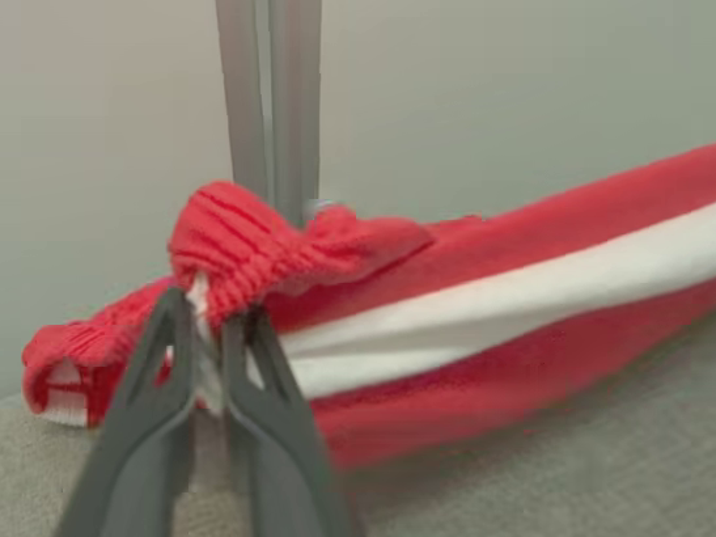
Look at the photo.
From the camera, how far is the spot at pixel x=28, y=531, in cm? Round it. 18 centimetres, roughly.
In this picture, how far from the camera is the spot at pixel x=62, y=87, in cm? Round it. The depth is 42 centimetres.
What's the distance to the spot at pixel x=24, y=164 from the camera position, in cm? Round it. The spot at pixel x=24, y=164 sits about 43 centimetres away.
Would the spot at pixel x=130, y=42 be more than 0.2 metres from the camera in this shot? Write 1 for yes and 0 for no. 1
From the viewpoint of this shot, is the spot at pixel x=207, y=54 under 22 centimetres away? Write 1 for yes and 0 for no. 0
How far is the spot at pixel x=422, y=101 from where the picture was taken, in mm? It's roughly 573 millimetres from the lens.
